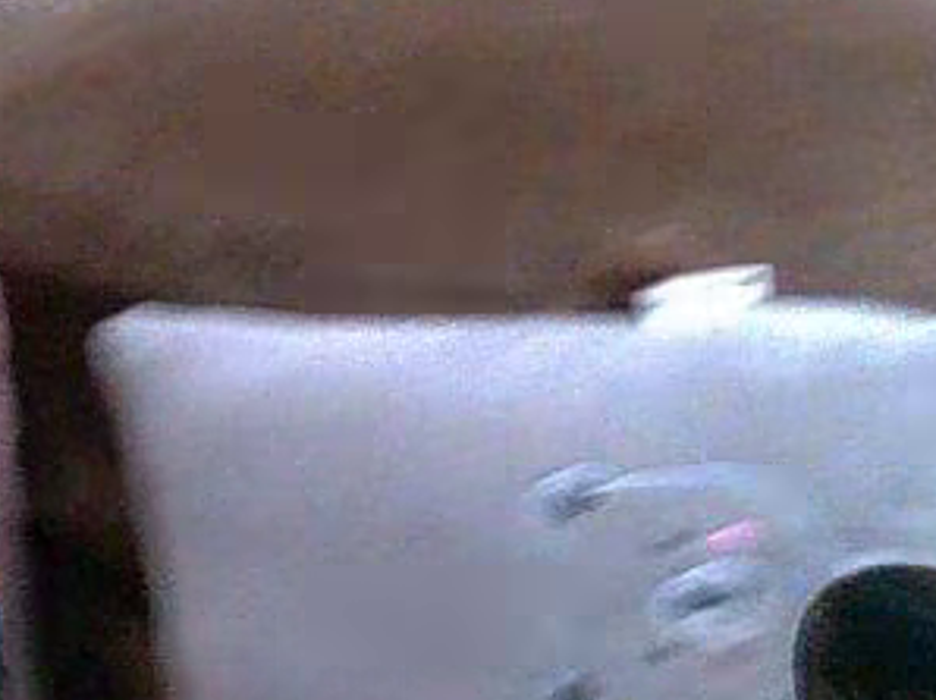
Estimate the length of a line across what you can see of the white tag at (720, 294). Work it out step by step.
Physical span ≈ 4.1 cm
Endpoints: (632, 305), (773, 289)
Span in pixels = sqrt((773 - 632)^2 + (305 - 289)^2) = 142 px
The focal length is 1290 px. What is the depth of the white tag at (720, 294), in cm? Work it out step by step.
Depth = focal length * physical span / span in pixels = 1290 * 4.1 / 142 = 37.2 cm
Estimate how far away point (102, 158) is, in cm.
50.8
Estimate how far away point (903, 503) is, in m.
0.356
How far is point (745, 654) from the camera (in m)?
0.354
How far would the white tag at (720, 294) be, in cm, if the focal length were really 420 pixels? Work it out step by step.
Depth = focal length * physical span / span in pixels = 420 * 4.1 / 142 = 12.1 cm
